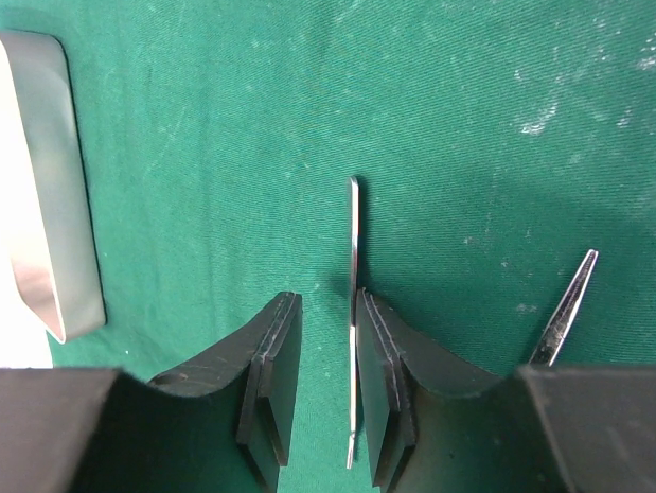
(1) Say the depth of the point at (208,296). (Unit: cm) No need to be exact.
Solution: 21cm
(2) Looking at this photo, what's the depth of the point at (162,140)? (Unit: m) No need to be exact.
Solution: 0.20m
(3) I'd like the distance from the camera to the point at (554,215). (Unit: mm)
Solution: 105mm
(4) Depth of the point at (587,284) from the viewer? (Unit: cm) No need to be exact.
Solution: 10cm
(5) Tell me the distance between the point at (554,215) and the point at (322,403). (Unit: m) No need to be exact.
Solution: 0.12m
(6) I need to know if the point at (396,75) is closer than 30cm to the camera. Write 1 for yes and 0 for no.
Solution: 1
